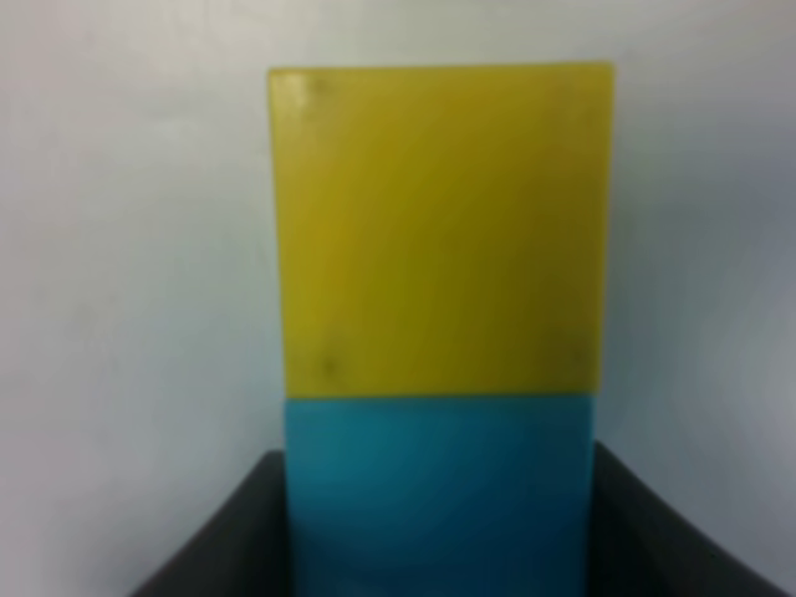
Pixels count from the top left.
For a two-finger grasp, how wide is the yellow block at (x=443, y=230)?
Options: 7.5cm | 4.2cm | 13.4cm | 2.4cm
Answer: 4.2cm
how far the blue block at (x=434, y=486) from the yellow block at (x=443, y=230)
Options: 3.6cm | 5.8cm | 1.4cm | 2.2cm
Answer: 3.6cm
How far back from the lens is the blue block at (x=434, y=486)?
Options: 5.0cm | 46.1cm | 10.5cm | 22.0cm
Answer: 10.5cm
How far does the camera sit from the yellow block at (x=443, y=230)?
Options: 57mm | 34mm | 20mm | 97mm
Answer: 97mm
